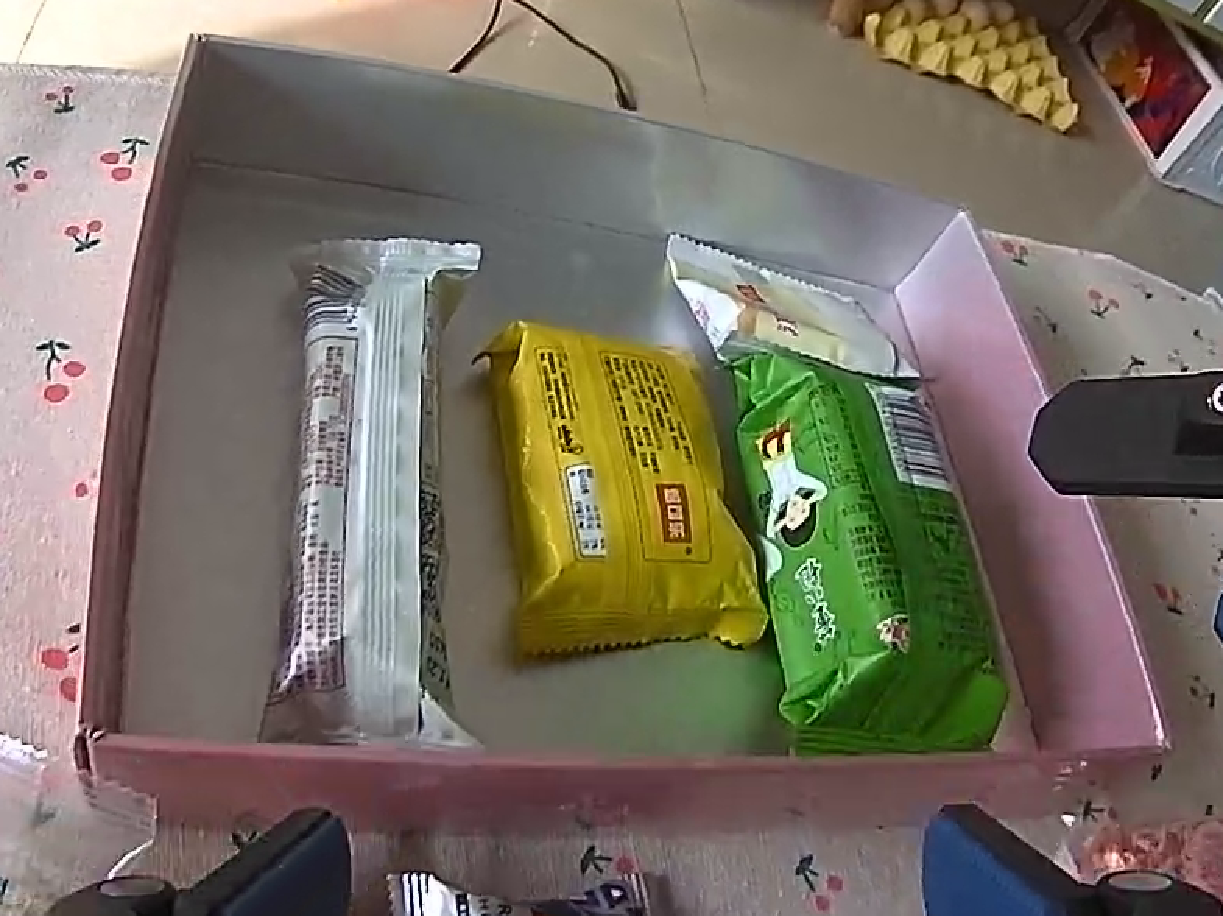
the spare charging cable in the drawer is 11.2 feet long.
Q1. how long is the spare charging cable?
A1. 11.2 feet

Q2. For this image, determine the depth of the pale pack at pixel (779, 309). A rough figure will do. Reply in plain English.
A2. Measured from the camera, the pale pack at pixel (779, 309) is 31 cm away.

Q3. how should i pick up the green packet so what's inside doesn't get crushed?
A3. grip it gently around the middle

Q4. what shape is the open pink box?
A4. rectangular

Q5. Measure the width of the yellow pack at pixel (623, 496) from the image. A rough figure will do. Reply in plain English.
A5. The true width of the yellow pack at pixel (623, 496) is 5 cm.

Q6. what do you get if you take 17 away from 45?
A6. 28

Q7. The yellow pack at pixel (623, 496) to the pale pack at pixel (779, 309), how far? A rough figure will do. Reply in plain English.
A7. The distance separating the yellow pack at pixel (623, 496) and the pale pack at pixel (779, 309) is roughly 9 cm.

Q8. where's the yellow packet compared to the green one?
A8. the yellow packet is to the left of the green one, inside the pink box.

